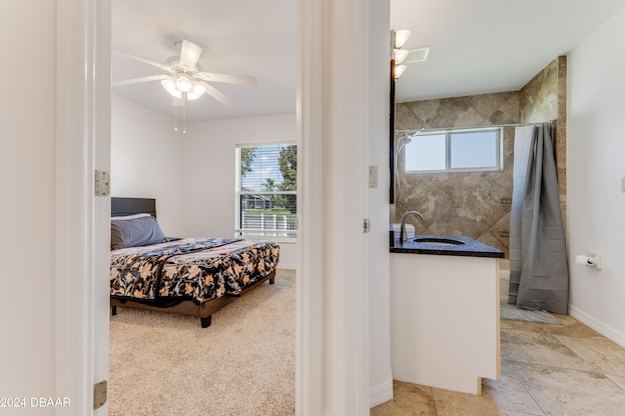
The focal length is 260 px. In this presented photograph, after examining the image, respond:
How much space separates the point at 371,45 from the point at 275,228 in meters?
3.61

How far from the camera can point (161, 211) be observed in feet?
14.5

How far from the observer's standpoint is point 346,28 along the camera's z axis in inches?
42.3

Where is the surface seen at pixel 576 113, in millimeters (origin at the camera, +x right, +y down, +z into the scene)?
(2477, -890, 2509)

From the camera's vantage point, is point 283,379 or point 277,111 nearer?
point 283,379

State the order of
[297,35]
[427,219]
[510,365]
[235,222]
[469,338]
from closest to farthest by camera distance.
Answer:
[297,35]
[469,338]
[510,365]
[427,219]
[235,222]

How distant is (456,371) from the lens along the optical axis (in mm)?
1485

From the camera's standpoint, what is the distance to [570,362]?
5.80 ft

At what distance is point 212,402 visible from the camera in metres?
1.40

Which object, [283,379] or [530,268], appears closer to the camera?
[283,379]

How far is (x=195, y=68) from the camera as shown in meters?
2.45

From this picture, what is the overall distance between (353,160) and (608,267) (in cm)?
254

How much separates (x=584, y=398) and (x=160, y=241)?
3.97 metres

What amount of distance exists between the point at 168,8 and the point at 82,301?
2.19m

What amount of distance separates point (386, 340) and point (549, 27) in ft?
9.31

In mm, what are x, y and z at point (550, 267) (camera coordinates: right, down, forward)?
(2356, 590, 2642)

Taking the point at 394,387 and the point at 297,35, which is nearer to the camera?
the point at 297,35

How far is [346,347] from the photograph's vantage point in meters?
1.10

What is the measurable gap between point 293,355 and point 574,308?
8.76ft

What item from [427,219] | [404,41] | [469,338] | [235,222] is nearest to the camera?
[469,338]

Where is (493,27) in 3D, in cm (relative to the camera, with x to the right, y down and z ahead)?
(152, -152, 224)

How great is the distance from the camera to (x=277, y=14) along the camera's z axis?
2076mm

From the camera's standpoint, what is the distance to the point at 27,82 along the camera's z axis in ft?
2.81
